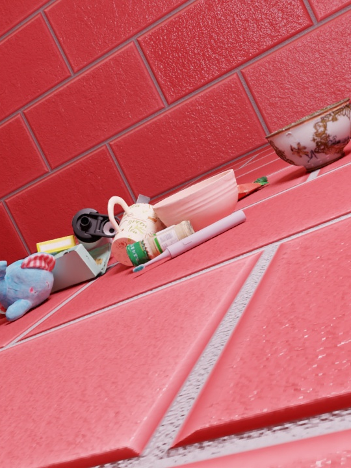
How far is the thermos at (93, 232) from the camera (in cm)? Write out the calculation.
Opposite edges: (79, 210), (102, 245)
Physical span parallel to the image plane ≈ 8.5 cm
Apparent span = √((102 - 79)² + (245 - 210)²) = 42 px
Focal length ≈ 600 px
Distance = focal length × physical span / apparent span = 600 × 8.5 / 42 = 121.4 cm
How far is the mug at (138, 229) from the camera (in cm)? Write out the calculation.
Opposite edges: (134, 203), (134, 266)
Physical span parallel to the image plane ≈ 10.8 cm
Apparent span = 266 - 203 = 63 px
Distance = focal length × physical span / apparent span = 600 × 10.8 / 63 = 102.9 cm
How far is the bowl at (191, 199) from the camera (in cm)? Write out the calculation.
Opposite edges: (160, 220), (237, 184)
Physical span parallel to the image plane ≈ 14.4 cm
Apparent span = √((237 - 160)² + (220 - 184)²) = 85 px
Distance = focal length × physical span / apparent span = 600 × 14.4 / 85 = 101.6 cm
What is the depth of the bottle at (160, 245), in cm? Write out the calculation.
Opposite edges: (128, 258), (192, 226)
Physical span parallel to the image plane ≈ 11.2 cm
Apparent span = √((192 - 128)² + (258 - 226)²) = 72 px
Distance = focal length × physical span / apparent span = 600 × 11.2 / 72 = 93.3 cm
